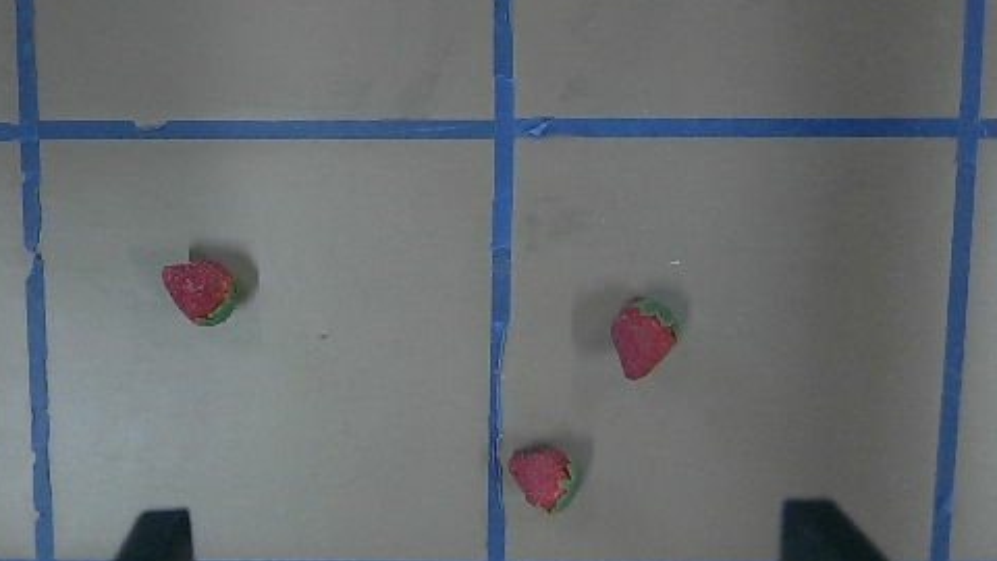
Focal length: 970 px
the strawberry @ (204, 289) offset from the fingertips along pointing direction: 315 millimetres
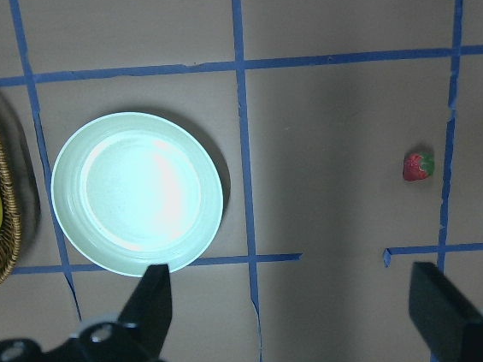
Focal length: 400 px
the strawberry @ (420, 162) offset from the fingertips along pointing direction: 294 millimetres
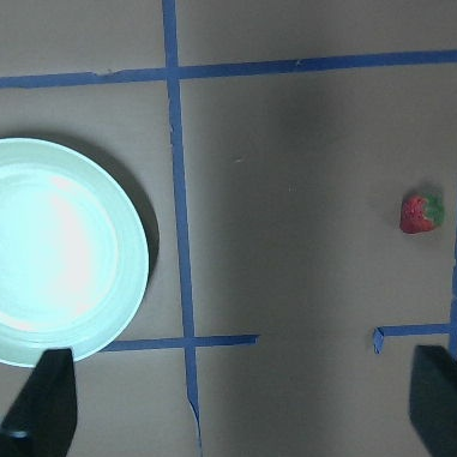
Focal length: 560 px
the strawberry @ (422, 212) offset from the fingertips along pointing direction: 294 millimetres
